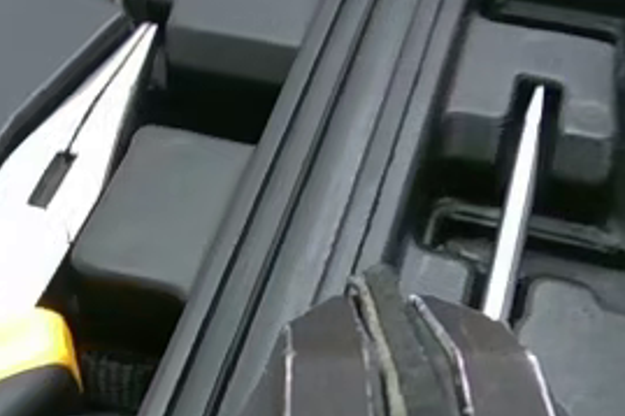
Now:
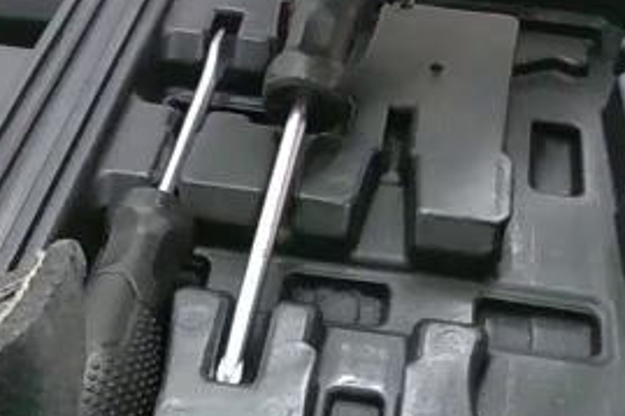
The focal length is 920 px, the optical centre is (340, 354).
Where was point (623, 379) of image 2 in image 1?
out of view
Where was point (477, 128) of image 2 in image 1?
out of view
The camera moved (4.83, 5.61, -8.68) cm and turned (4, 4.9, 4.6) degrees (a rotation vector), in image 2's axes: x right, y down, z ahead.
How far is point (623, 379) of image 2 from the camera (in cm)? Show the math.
In image 1: out of view, so can't triangulate
Depth ≈ 19.6 cm
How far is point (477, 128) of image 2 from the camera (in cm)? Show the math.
In image 1: out of view, so can't triangulate
Depth ≈ 22.5 cm
